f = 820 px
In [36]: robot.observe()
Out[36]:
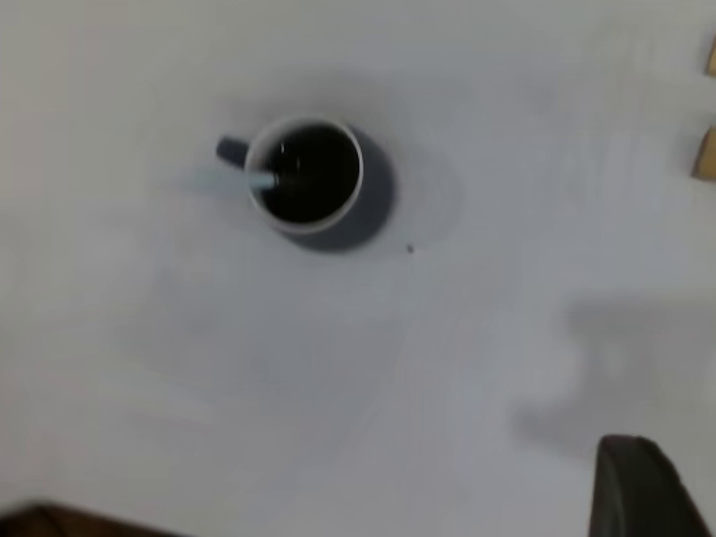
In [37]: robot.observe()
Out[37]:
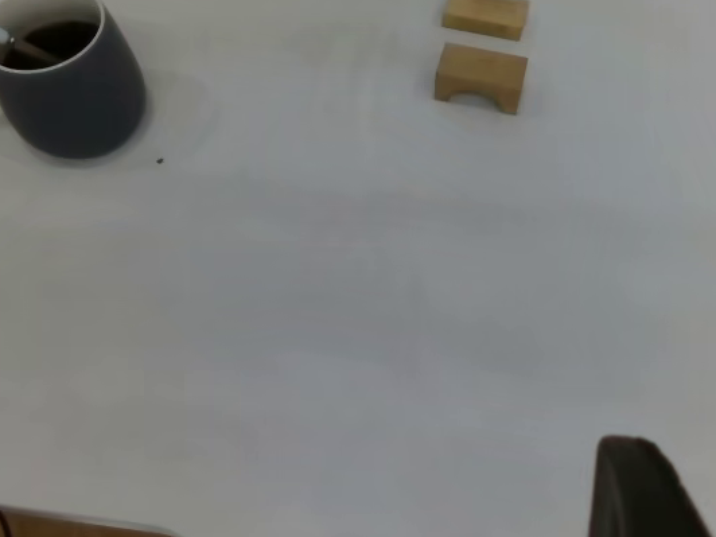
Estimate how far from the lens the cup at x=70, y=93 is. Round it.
Maybe 52 cm.
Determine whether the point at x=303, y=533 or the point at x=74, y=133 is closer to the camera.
I'd say the point at x=303, y=533.
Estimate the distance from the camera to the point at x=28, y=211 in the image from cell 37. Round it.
About 55 cm.
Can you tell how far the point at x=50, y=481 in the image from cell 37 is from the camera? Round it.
Roughly 47 cm from the viewpoint.
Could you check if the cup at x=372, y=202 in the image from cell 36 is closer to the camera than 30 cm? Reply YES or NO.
NO
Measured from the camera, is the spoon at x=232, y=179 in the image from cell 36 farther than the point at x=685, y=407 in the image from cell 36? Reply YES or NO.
YES
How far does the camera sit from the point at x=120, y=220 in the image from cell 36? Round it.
Around 65 cm.
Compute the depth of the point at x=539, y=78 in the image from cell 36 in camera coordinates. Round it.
Approximately 59 cm.
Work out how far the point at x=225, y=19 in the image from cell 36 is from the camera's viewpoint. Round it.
65 cm, roughly.
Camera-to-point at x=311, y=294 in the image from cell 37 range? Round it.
I'd estimate 52 cm.
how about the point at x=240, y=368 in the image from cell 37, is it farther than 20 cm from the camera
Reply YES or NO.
YES
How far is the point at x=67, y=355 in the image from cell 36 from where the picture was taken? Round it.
The depth is 65 cm.
